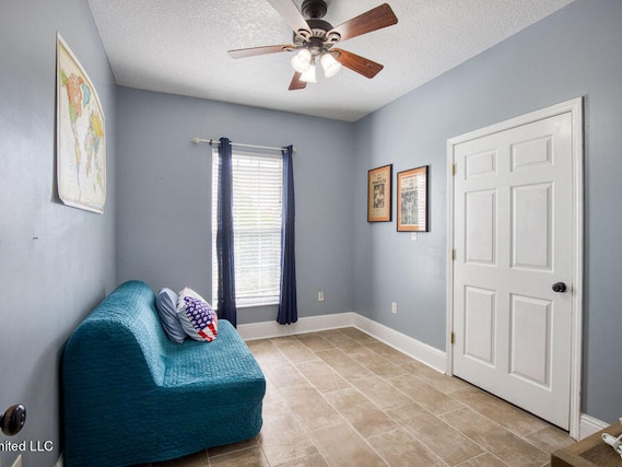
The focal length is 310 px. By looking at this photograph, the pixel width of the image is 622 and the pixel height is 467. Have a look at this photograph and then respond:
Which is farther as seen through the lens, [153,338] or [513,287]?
[513,287]

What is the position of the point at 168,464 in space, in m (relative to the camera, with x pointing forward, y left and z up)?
(1.77, 0.81, -1.31)

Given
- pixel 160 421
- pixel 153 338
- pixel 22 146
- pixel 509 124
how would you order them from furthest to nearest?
1. pixel 509 124
2. pixel 153 338
3. pixel 160 421
4. pixel 22 146

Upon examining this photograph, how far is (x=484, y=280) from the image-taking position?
2.65 meters

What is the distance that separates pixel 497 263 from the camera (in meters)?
2.56

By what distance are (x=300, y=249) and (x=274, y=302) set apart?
2.41ft

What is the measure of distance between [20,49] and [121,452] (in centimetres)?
188

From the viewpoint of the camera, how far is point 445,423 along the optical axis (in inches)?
85.8

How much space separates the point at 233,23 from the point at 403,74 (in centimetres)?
165

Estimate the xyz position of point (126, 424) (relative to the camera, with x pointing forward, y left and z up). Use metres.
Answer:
(1.61, 0.96, -1.00)

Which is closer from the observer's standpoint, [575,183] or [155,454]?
[155,454]

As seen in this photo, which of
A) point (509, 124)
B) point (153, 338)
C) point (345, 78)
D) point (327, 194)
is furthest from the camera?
point (327, 194)

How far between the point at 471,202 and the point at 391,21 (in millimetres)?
1645

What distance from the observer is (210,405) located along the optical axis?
5.90 ft

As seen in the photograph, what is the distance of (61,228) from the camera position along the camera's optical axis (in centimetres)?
153

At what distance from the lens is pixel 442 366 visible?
3.00 m

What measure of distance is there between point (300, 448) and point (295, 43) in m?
2.58

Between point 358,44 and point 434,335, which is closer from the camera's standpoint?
point 358,44

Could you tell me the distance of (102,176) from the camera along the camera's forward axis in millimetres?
2375

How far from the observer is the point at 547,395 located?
221 cm

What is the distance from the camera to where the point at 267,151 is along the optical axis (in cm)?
388

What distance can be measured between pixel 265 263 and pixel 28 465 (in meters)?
2.81

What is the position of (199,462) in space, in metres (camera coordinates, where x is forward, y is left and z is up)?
(1.79, 0.64, -1.31)
